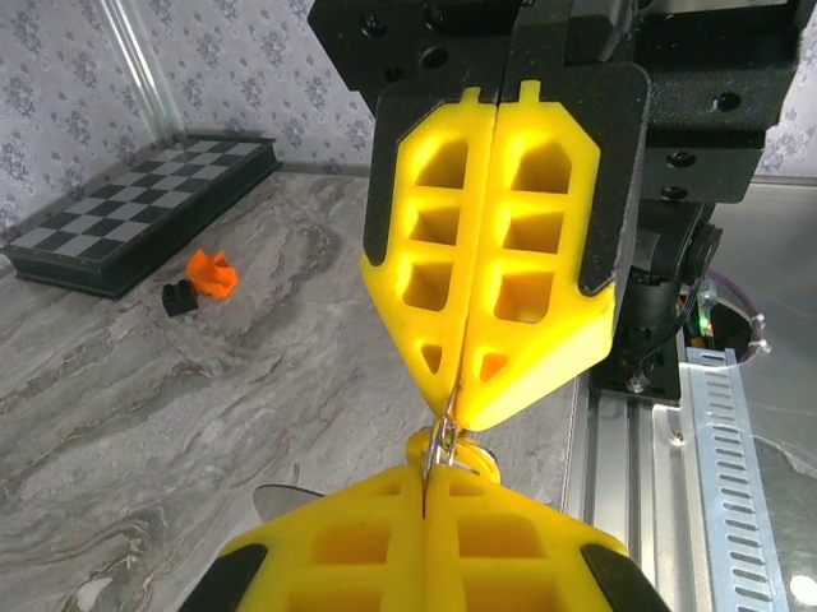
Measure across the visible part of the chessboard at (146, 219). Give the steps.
Actual size: about 36.1 cm
Endpoints: (43, 281), (271, 146)
Size in pixels = sqrt((271 - 43)^2 + (281 - 146)^2) = 265 px
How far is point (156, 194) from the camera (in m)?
0.676
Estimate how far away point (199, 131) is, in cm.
88.5
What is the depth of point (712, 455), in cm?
36.4
